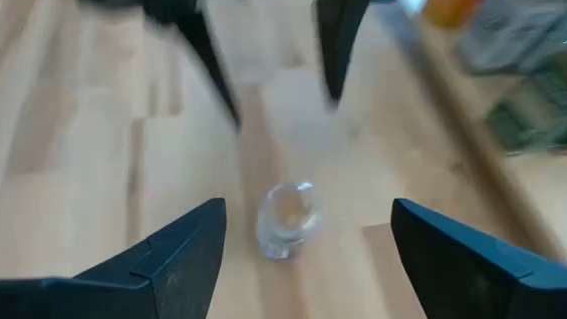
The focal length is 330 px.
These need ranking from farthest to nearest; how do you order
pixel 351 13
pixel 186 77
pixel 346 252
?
pixel 186 77 > pixel 346 252 > pixel 351 13

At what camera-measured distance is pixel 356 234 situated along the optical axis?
257 mm

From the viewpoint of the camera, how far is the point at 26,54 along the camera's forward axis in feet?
0.992

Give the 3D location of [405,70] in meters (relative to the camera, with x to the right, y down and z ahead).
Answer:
(0.139, -0.101, 0.370)

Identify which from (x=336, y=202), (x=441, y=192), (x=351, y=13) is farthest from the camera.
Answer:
(x=441, y=192)

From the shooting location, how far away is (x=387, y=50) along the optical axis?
1.266ft

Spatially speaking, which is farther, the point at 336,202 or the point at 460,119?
the point at 460,119

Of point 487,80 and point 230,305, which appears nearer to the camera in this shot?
point 230,305

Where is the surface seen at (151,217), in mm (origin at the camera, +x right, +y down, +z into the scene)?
(-98, 43, 240)

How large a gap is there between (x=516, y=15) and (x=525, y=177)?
0.127 meters

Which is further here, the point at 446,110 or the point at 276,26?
the point at 276,26

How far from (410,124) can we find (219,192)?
0.658ft

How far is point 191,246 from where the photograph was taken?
0.249 ft

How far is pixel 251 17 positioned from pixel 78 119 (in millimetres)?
218

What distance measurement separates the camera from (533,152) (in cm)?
26.9

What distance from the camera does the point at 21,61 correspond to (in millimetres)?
297

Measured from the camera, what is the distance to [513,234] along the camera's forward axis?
27.9cm

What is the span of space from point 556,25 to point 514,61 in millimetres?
38

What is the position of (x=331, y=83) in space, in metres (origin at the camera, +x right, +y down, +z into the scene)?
(0.030, -0.048, 0.206)

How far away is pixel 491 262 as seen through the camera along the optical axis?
0.064 metres

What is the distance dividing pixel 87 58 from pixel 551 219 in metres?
0.417

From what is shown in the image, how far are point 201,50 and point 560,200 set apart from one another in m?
0.280

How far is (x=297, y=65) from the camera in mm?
348
